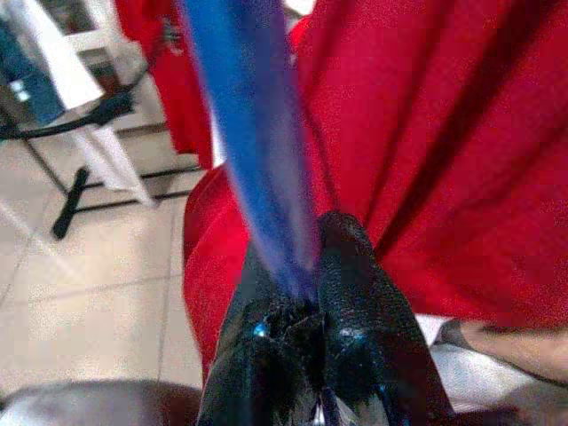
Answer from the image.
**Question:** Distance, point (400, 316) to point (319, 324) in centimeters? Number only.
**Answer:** 1.4

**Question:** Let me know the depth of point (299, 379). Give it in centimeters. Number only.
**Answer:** 6.1

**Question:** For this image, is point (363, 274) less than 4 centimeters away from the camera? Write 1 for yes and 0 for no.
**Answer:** 0

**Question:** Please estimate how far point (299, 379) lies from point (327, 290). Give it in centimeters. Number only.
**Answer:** 1.6

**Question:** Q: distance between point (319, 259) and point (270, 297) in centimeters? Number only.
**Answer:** 1.2

